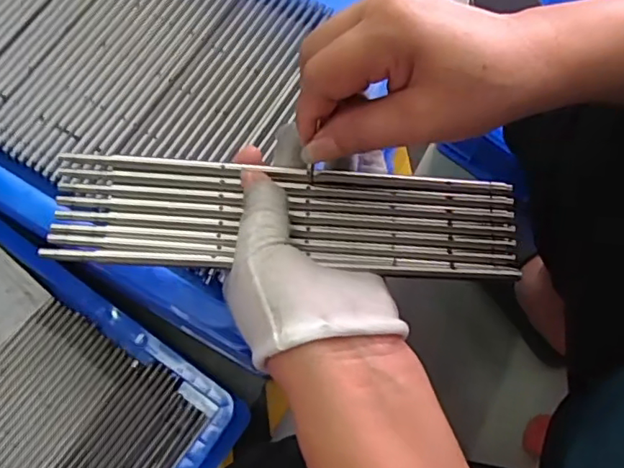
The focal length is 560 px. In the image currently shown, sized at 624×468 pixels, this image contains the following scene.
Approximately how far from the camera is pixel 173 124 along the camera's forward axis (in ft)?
1.469

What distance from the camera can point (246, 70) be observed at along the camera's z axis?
0.463 meters

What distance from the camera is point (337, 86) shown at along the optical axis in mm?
255

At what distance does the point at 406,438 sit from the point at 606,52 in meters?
0.195

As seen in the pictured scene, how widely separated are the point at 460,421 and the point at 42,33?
0.603m

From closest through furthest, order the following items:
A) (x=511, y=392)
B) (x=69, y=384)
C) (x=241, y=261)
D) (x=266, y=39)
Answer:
(x=241, y=261) → (x=266, y=39) → (x=69, y=384) → (x=511, y=392)

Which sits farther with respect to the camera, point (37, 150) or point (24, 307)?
point (24, 307)

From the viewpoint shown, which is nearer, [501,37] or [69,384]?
[501,37]

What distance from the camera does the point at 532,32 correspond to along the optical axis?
256 mm

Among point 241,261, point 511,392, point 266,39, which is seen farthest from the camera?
point 511,392

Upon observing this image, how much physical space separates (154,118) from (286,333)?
0.887 ft

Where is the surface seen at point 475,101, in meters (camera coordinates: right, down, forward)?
(0.073, -0.059, 0.249)

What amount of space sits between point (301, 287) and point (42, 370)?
0.456 m

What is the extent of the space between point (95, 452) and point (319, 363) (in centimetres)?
43.3

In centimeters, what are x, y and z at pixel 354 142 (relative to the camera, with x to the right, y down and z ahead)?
(2.1, -4.4, 27.1)

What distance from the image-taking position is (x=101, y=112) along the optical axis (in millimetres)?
441

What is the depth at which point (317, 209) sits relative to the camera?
1.027 ft

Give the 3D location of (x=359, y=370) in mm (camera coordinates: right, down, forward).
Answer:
(21, 60, 245)

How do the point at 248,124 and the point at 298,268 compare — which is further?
the point at 248,124

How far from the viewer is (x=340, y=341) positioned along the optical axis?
0.246 metres

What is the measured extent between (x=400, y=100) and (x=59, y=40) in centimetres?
34.2

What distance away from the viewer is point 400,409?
0.243 metres

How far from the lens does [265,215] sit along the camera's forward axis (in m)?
0.277
